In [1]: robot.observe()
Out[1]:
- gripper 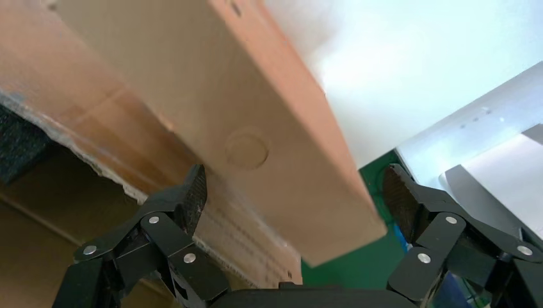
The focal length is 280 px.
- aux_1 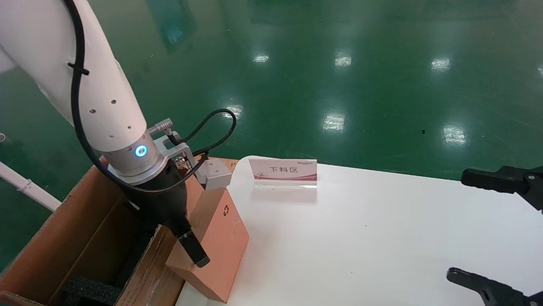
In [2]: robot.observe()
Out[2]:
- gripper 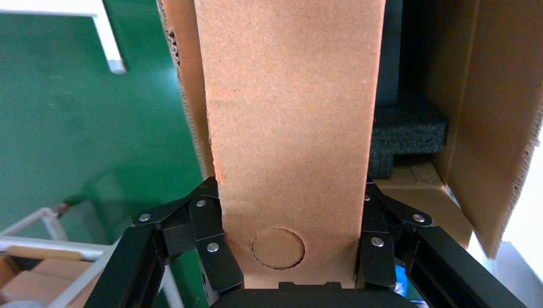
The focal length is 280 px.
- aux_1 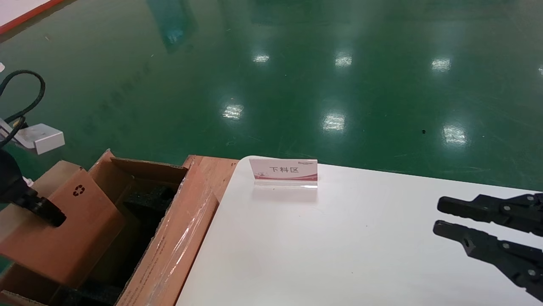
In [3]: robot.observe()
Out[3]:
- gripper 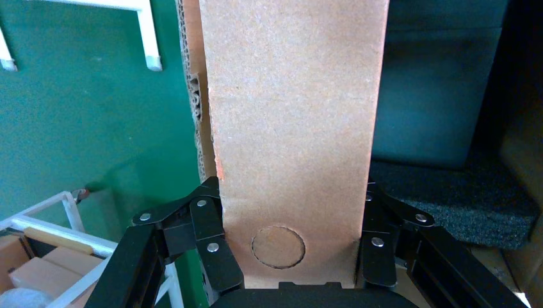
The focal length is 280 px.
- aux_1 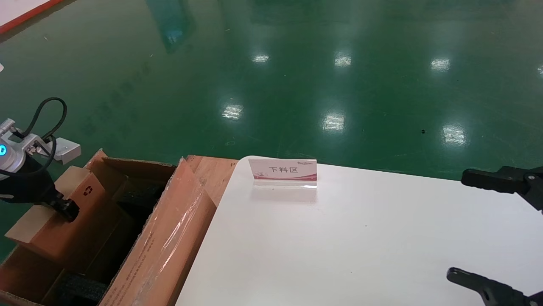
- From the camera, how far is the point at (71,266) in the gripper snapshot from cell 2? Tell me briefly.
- Around 88.4 centimeters.
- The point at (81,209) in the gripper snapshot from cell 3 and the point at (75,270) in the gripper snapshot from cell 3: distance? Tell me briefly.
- Best guess: 45.5 centimeters.
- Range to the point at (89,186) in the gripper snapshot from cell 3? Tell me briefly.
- Somewhere near 109.5 centimeters.
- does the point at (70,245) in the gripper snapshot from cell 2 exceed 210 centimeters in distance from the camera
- No
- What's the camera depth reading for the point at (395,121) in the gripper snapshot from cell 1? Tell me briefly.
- I'd estimate 39.0 centimeters.
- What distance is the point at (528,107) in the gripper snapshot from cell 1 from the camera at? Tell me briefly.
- It's about 68.1 centimeters away.
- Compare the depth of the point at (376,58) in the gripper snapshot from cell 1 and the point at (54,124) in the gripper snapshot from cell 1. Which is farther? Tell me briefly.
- My answer is the point at (376,58) in the gripper snapshot from cell 1.
